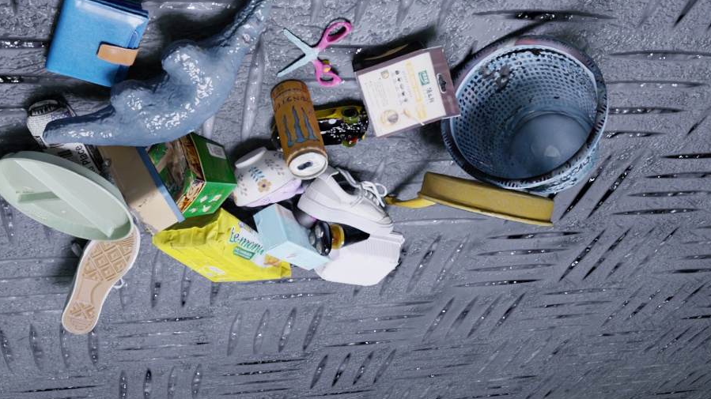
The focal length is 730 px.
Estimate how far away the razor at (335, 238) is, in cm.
129.5
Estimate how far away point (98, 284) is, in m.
1.242
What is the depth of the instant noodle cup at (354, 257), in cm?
141.9
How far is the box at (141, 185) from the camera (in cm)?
103.6
